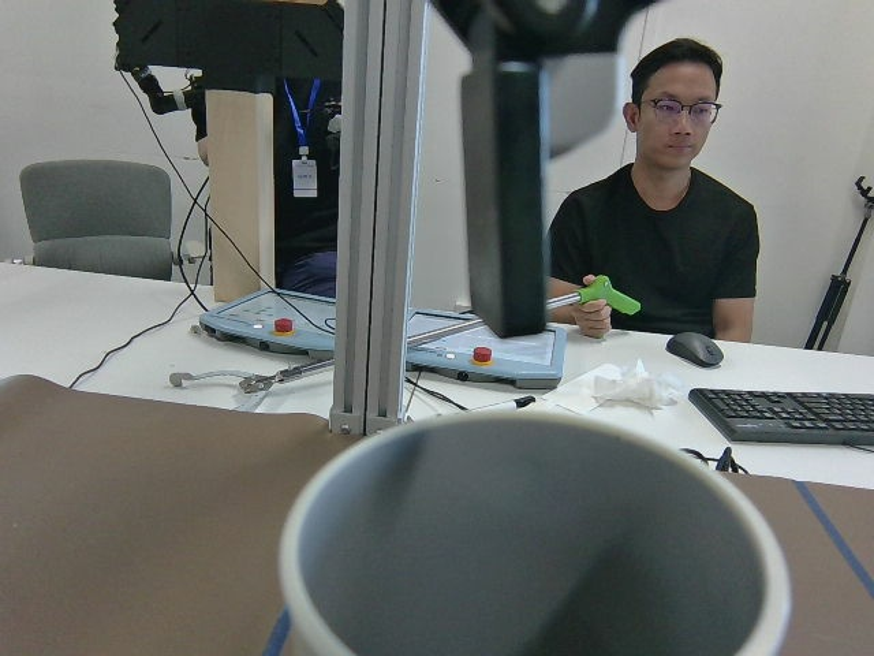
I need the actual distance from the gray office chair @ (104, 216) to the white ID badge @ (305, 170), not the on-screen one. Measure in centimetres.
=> 102.2
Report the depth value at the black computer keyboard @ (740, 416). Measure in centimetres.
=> 89.7
